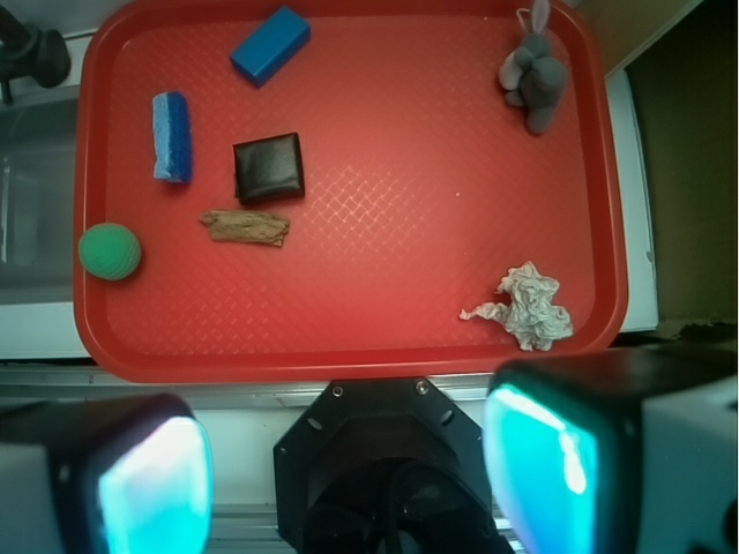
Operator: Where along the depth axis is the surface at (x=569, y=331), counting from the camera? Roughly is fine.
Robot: Its depth is about 11 in.
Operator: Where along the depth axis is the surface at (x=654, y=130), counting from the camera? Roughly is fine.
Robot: Its depth is about 11 in.
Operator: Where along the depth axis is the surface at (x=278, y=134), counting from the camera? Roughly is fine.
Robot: Its depth is about 11 in.
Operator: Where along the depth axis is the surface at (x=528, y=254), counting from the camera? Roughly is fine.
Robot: Its depth is about 11 in.
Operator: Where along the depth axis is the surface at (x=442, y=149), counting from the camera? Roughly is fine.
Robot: Its depth is about 11 in.
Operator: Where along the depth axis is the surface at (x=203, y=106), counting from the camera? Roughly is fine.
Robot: Its depth is about 11 in.
